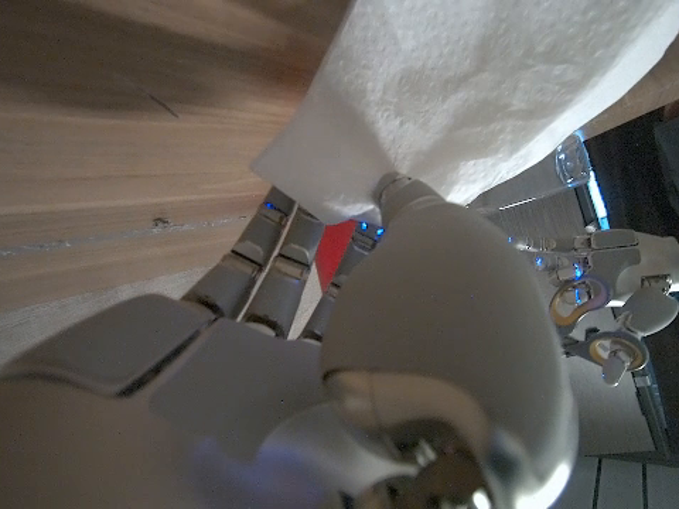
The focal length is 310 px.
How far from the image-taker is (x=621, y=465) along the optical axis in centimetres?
166.3

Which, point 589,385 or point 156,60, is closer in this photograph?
point 156,60

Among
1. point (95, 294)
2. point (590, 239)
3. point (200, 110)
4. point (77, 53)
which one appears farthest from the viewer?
point (95, 294)

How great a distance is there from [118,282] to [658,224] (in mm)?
2031

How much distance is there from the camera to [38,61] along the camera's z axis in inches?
4.52

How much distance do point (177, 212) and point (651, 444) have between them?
2607 mm

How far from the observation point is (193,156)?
0.676 ft

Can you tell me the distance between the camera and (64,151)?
0.164 meters

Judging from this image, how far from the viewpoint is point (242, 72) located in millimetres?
149

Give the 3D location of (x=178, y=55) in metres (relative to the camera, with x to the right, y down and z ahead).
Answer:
(-0.062, -0.072, 0.130)

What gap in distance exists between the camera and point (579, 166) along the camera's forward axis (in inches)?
22.52

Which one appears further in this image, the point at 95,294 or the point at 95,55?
the point at 95,294

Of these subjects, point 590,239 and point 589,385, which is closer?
point 590,239

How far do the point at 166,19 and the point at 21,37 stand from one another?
0.041m

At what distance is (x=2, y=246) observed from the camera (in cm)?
24.3

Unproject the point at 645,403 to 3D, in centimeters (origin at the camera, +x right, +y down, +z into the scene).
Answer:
(172.9, 77.8, 164.1)

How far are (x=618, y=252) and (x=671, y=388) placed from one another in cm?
203.5

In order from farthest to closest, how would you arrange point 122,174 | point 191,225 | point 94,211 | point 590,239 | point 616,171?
point 616,171 > point 590,239 > point 191,225 > point 94,211 > point 122,174

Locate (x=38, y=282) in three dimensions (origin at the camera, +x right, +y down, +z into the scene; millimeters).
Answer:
(-320, 28, 358)

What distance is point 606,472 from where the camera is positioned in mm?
1628

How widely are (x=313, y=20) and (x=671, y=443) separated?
2.663 meters

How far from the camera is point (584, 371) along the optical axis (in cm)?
167.4

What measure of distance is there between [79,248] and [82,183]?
0.443ft
